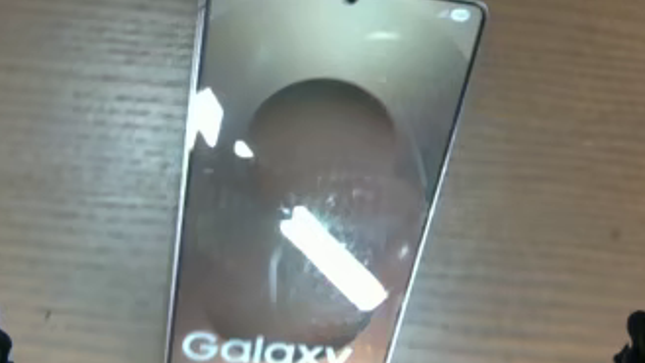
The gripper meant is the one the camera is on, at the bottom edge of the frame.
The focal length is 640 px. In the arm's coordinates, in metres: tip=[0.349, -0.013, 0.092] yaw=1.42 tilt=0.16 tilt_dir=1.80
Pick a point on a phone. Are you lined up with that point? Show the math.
Phone: at (334, 55)
Going straight down, the gripper lands at: (276, 114)
Error right in the picture ≈ 0.016 m
Error up in the picture ≈ 0.018 m
Picture right, in the arm's axes = (cos(yaw), sin(yaw)) = (cos(1.42), sin(1.42)) = (0.150, 0.989)
Picture up, in the arm's axes = (-sin(yaw), cos(yaw)) = (-0.989, 0.150)
Move = error right · picture right + error up · picture up = 0.016 · (0.150, 0.989) + 0.018 · (-0.989, 0.150) = (-0.015, 0.019) m
Target = tip + move = (0.349, -0.013) + (-0.015, 0.019) = (0.334, 0.006) m
Distance to move = √((-0.015)² + 0.019²) = 0.024 m
Lined up (within 0.02 m)? 0.024 ≥ 0.02, so no
